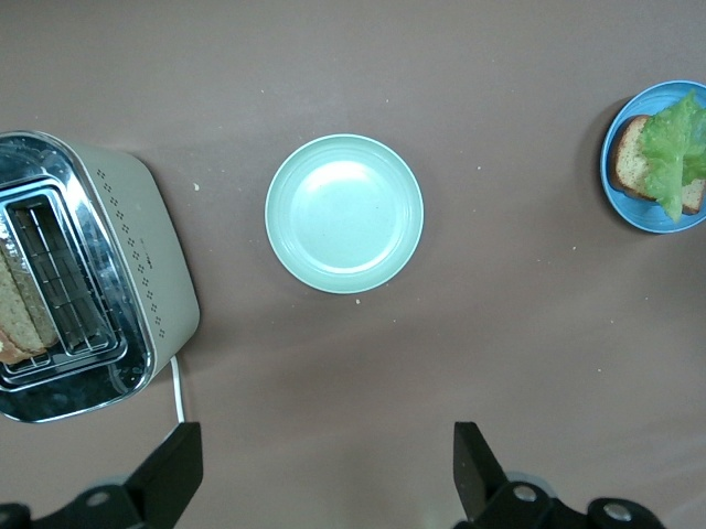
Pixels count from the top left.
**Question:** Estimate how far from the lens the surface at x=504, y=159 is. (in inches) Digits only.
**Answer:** 22.3

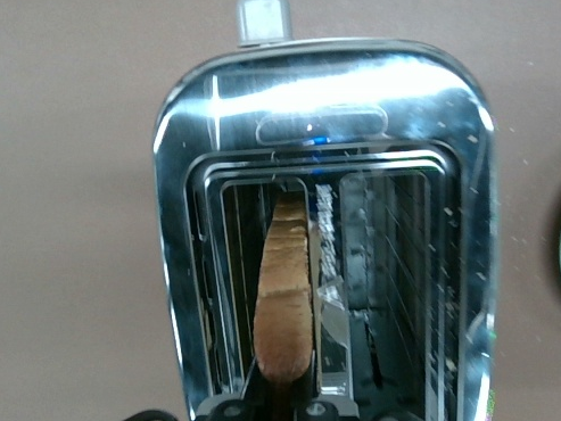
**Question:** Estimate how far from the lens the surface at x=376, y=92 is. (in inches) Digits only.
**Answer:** 6.8

